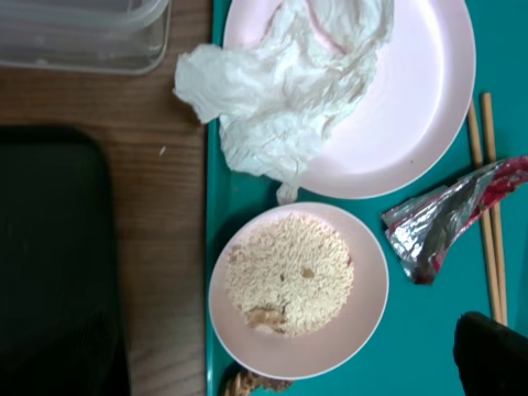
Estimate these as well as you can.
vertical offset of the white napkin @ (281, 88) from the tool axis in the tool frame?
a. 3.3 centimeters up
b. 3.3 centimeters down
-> a
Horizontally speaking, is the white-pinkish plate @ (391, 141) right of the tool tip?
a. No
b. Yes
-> b
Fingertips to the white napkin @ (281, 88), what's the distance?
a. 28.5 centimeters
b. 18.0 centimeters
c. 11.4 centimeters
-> b
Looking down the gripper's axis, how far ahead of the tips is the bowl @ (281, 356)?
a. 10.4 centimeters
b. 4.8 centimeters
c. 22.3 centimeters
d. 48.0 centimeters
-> a
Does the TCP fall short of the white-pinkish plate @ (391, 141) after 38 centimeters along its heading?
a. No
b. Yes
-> a
